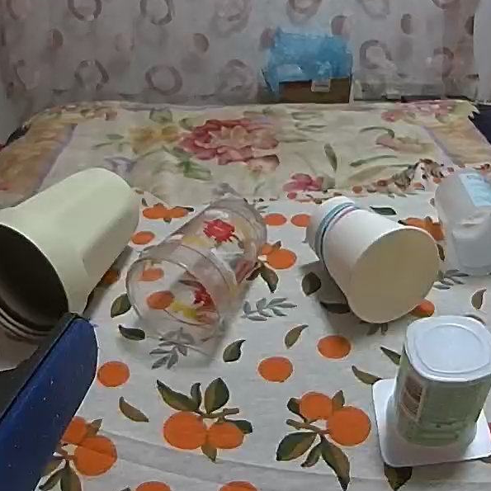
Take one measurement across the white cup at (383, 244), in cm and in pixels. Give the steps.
True span ≈ 5.9 cm
Edges: (333, 278), (411, 226)
Span in the image = √((411 − 333)² + (278 − 226)²) = 94 px
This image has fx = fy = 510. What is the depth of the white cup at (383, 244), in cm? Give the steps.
Depth = focal length × true span / span in the image = 510 × 5.9 / 94 = 32.0 cm
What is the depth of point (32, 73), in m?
2.07
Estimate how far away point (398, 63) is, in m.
2.26
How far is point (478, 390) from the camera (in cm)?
21.4
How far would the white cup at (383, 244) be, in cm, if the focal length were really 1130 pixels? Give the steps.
Depth = focal length × true span / span in the image = 1130 × 5.9 / 94 = 70.9 cm
